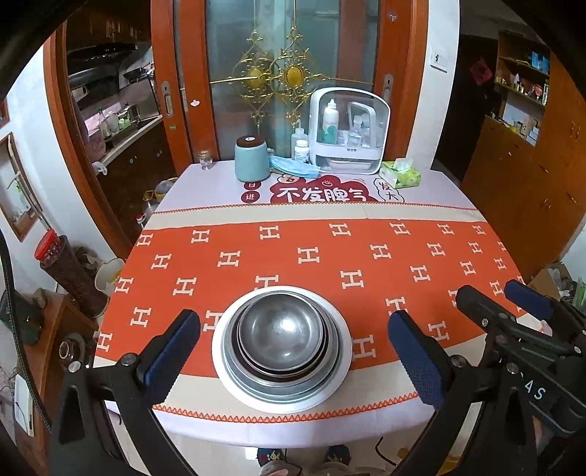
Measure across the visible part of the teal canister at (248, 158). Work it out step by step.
True size ~ 10.9 cm
Endpoints: (234, 160), (269, 157)
Apparent size = sqrt((269 - 234)**2 + (160 - 157)**2) = 35 px
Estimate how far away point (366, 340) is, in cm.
36.1
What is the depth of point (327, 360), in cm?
28.1
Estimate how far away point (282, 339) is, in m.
0.29
